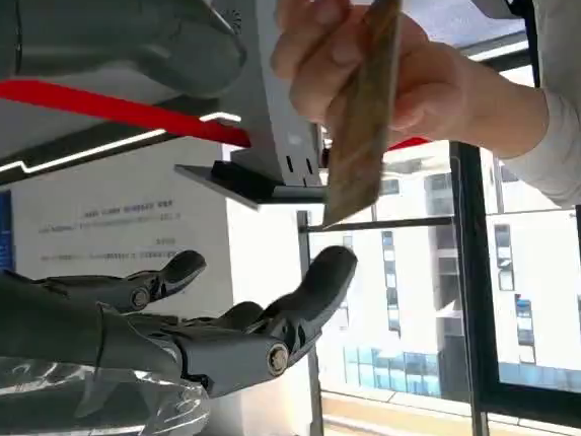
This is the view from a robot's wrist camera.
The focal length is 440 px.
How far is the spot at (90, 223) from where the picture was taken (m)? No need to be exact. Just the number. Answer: 3.88
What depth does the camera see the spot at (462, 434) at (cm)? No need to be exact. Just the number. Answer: 344
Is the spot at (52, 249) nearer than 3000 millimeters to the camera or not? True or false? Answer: false
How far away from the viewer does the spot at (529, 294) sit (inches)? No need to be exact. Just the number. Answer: 122
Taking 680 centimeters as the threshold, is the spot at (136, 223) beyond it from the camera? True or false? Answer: false
